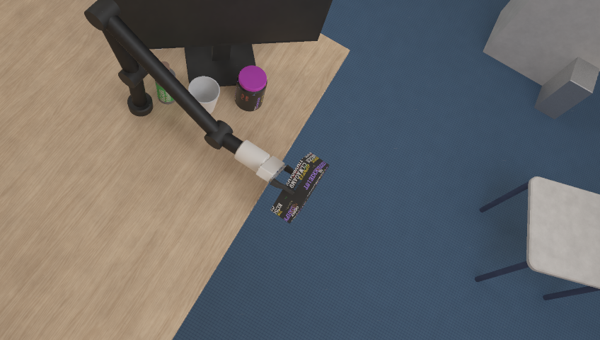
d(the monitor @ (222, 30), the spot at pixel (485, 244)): 1.84 m
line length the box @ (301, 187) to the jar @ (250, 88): 0.35 m
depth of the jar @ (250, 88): 1.41 m
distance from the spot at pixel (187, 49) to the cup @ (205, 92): 0.18 m
